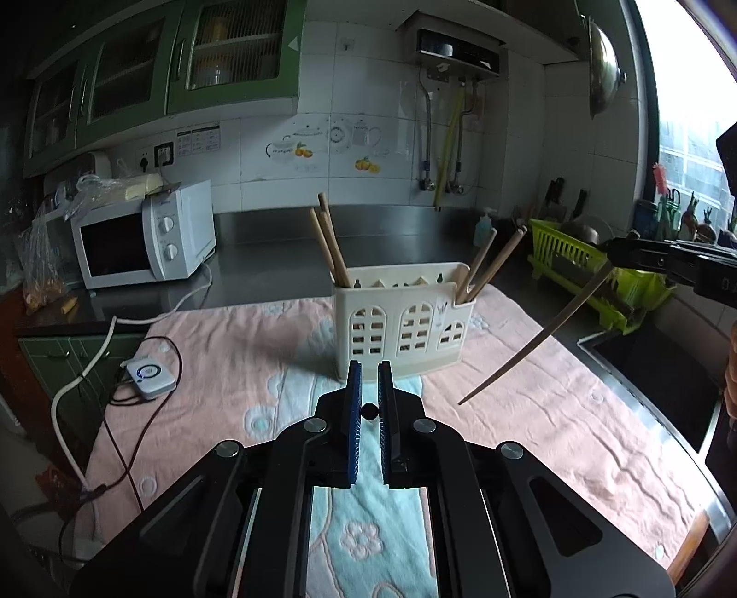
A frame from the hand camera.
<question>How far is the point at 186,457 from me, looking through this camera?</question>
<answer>Estimated at 23 centimetres.</answer>
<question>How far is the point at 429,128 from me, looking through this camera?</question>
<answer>Estimated at 97 centimetres.</answer>
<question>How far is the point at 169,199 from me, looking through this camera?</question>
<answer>Estimated at 55 centimetres.</answer>
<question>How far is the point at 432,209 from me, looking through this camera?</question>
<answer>Estimated at 114 centimetres.</answer>
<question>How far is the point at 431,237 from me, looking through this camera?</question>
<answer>Estimated at 115 centimetres.</answer>
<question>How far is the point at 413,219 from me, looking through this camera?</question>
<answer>Estimated at 114 centimetres.</answer>
